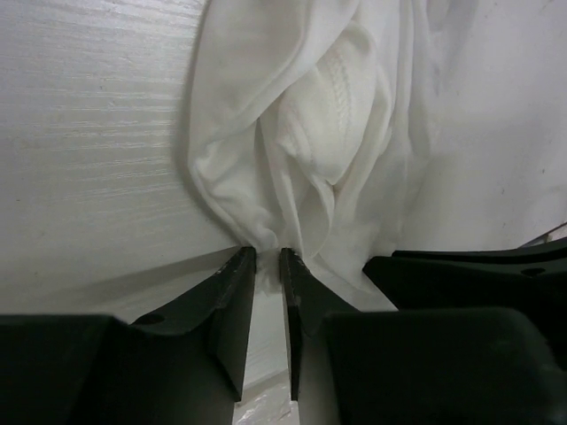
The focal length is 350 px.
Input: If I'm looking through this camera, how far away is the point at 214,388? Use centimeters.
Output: 6.4 cm
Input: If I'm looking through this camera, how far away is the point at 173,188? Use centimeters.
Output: 12.5 cm
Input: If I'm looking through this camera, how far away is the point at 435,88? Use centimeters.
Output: 19.9 cm
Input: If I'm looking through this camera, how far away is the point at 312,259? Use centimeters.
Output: 17.3 cm
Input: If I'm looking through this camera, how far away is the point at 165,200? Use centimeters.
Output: 12.5 cm
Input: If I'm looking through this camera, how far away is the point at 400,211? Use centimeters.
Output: 21.2 cm
